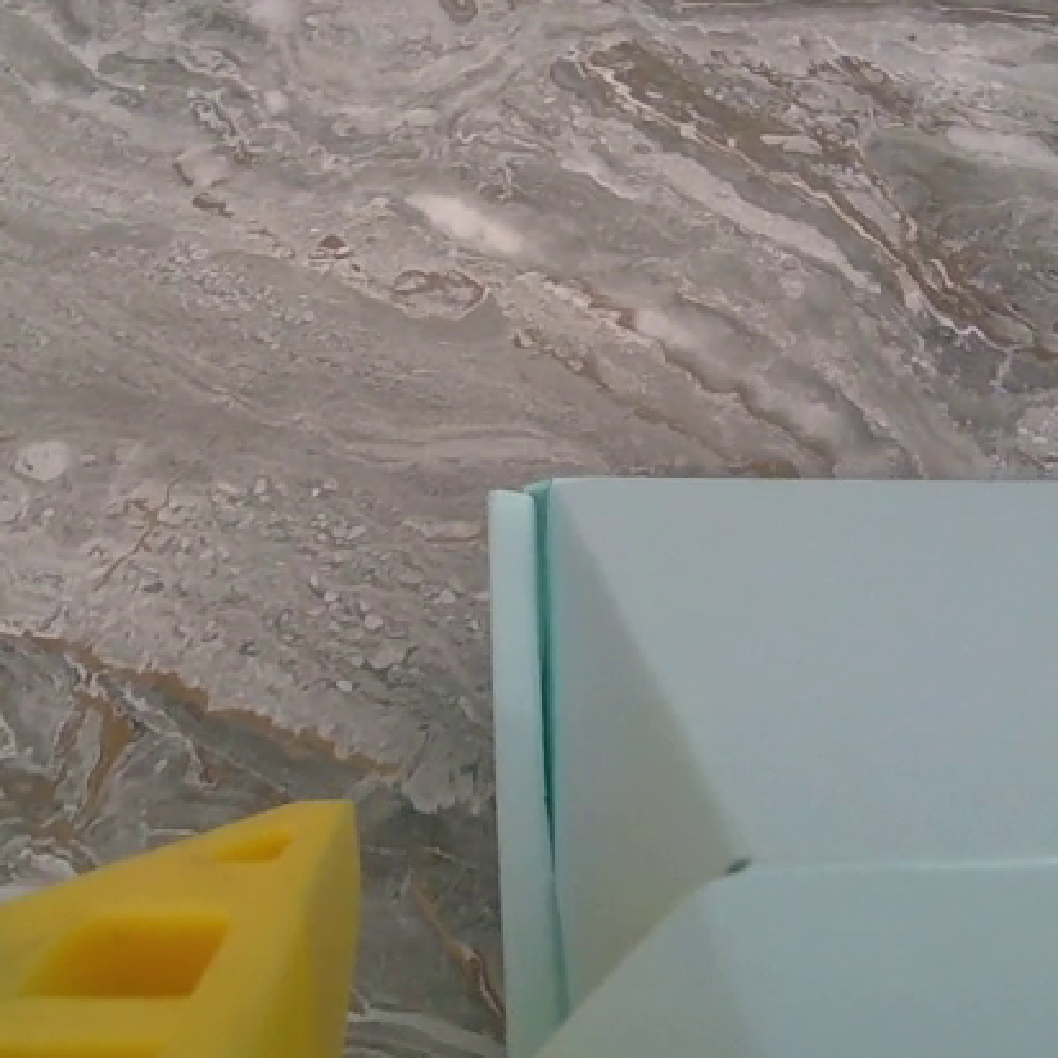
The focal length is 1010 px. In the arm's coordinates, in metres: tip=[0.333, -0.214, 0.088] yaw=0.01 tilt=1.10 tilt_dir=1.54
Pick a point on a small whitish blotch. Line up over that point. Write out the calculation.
Small whitish blotch: at (42, 460)
Spot straight below the gripper: (451, 1001)
Offset right in the picture ≈ -0.085 m
Offset up in the picture ≈ 0.097 m
Picture right, in the arm's axes = (cos(yaw), sin(yaw)) = (cos(0.01), sin(0.01)) = (1.000, 0.010)
Picture up, in the arm's axes = (-sin(yaw), cos(yaw)) = (-0.010, 1.000)
Move = offset right * picture right + offset up * picture up = -0.085 * (1.000, 0.010) + 0.097 * (-0.010, 1.000) = (-0.086, 0.096) m
Target = tip + move = (0.333, -0.214) + (-0.086, 0.096) = (0.247, -0.118) m
Distance to move = sqrt((-0.086)^2 + 0.096^2) = 0.129 m
Lined up before moving (within 0.02 m)? 0.129 >= 0.02, so no
